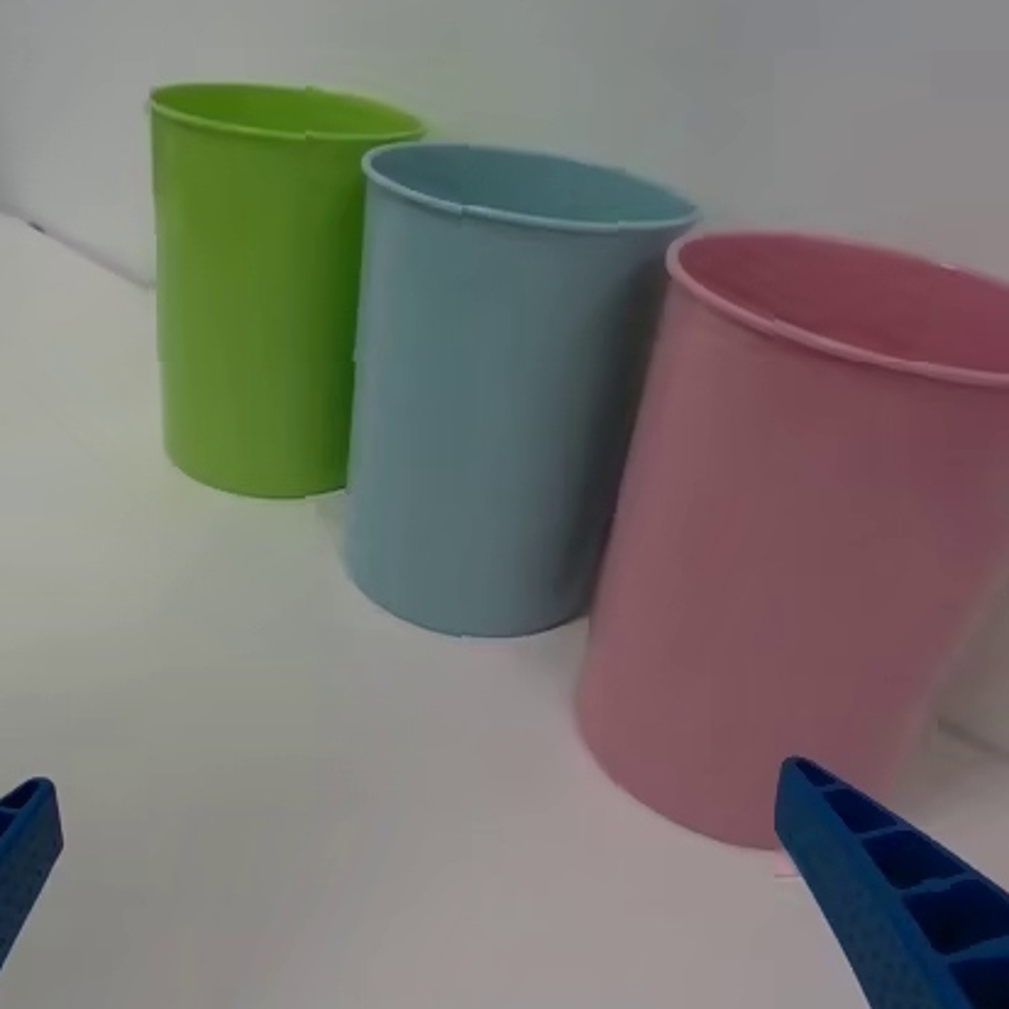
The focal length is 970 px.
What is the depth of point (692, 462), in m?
0.353
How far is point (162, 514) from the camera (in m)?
0.581
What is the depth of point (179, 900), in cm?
35.6
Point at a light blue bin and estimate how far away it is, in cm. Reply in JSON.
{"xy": [499, 423], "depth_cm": 44.7}
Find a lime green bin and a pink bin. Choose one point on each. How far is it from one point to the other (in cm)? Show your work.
Lime green bin: pixel (265, 301), depth ≈ 54.1 cm
Pink bin: pixel (817, 543), depth ≈ 33.4 cm
Difference in the image plane ≈ 26.0 cm
Depth difference = 54.1 − 33.4 = 20.7 cm
Distance = √(difference in the image plane² + depth difference²) = √(26.0² + 20.7²) = 33.2 cm
